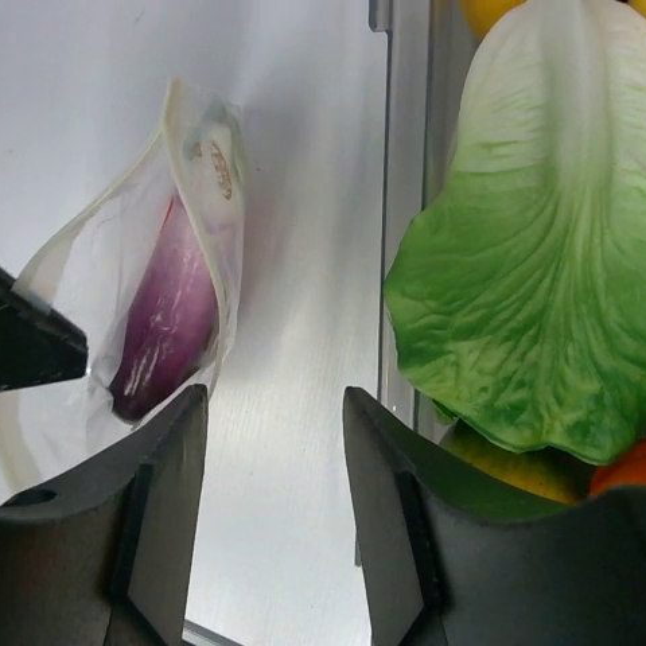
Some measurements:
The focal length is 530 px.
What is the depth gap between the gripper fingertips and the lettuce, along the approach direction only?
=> 44 millimetres
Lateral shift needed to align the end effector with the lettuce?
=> right: 92 millimetres
